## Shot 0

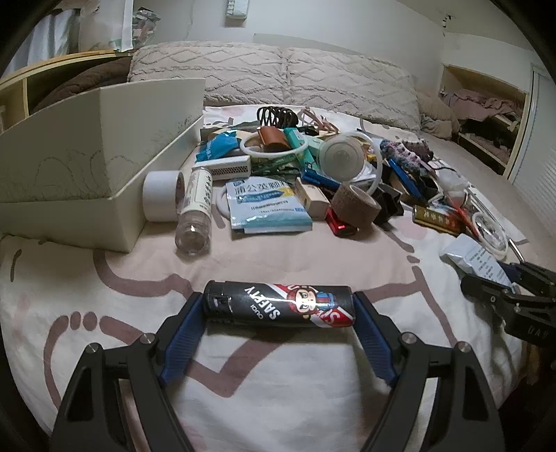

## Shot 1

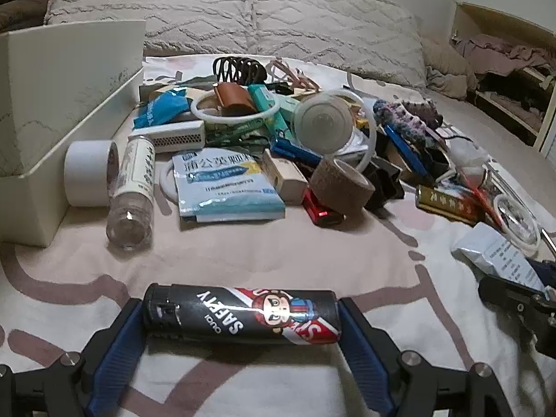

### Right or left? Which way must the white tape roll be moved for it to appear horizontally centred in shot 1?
Right.

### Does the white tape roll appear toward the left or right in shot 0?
Left.

